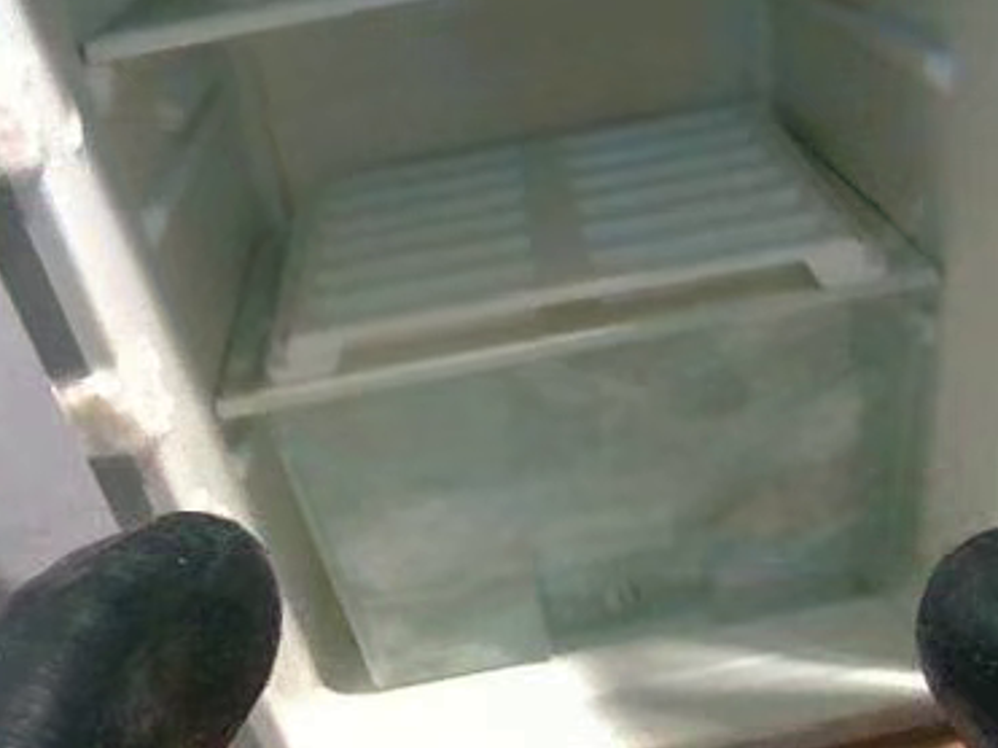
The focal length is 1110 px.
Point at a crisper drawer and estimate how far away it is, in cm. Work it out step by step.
Location: (719, 472)
Endpoints: (322, 550), (921, 430)
Size in pixels = sqrt((921 - 322)^2 + (550 - 430)^2) = 611 px
Real size: about 35.7 cm
Depth = focal length * real size / size in pixels = 1110 * 35.7 / 611 = 64.9 cm
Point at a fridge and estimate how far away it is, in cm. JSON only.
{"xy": [611, 297], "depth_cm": 57.8}
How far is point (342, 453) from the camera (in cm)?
60.4
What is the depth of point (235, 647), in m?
0.10
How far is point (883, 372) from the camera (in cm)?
61.9
